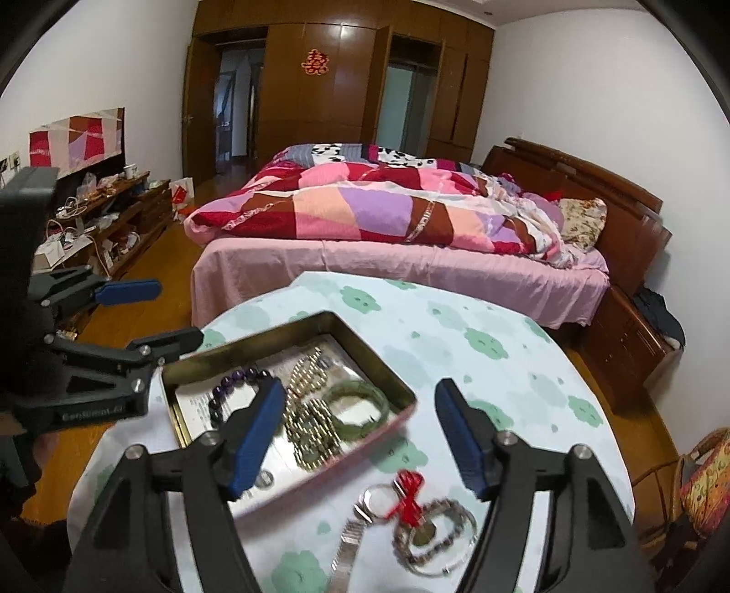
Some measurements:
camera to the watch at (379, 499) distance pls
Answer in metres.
Estimated at 0.200 metres.
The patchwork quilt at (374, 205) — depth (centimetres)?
The depth is 90.8 centimetres.
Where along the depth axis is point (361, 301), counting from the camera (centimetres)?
Its depth is about 40.6 centimetres.
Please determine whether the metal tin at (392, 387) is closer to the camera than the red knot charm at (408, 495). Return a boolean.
false
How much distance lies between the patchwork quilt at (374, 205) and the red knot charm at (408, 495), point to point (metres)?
Looks like 0.880 metres.
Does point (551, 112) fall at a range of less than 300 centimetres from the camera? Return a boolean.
true
